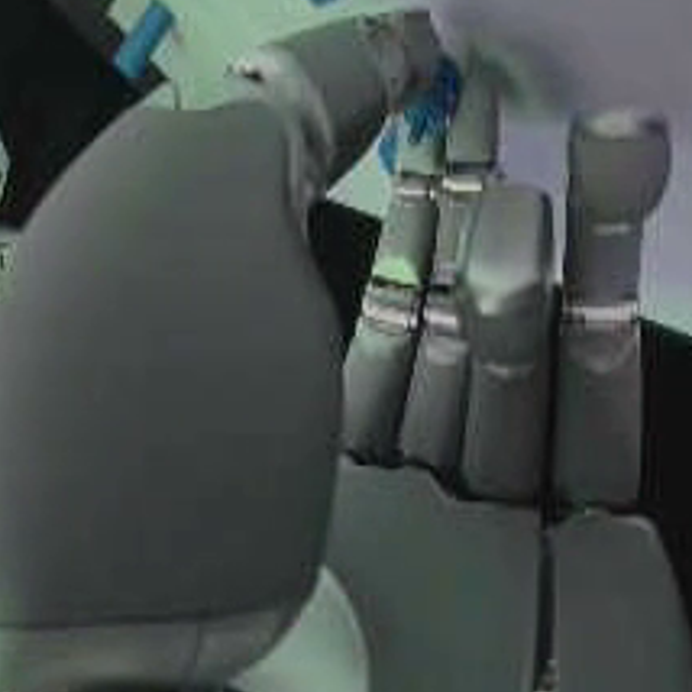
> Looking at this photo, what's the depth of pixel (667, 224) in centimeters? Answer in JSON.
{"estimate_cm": 12.5}
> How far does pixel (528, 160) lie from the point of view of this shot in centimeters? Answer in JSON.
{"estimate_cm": 14.1}
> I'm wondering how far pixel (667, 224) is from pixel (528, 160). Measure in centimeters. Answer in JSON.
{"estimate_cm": 5.4}
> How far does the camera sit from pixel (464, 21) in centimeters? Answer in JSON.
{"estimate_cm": 10.3}
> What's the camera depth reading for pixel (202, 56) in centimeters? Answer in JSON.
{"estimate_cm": 23.5}
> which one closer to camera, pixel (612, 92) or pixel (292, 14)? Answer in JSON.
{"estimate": "pixel (612, 92)"}
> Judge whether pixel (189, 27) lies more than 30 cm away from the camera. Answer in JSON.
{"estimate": false}
